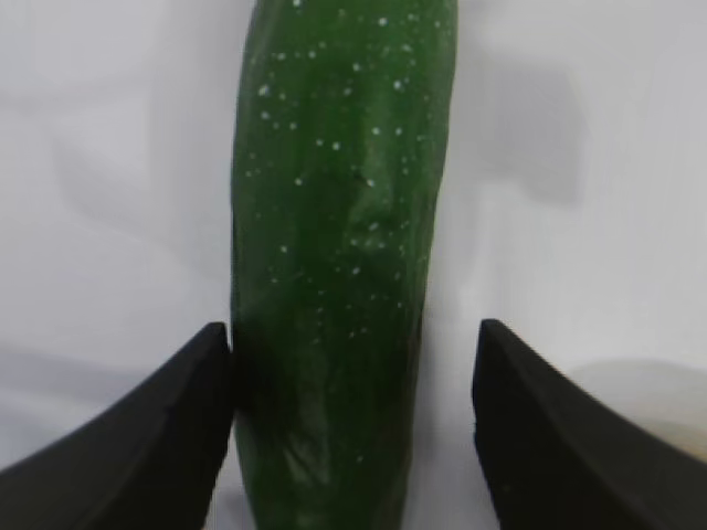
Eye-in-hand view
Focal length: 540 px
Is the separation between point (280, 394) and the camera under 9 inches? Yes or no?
Yes
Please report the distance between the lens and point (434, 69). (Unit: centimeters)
10.2
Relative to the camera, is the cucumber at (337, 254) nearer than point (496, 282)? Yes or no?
Yes
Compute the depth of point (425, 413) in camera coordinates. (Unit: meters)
0.156
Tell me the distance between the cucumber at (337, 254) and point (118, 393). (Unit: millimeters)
110
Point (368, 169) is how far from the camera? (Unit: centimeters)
10.0
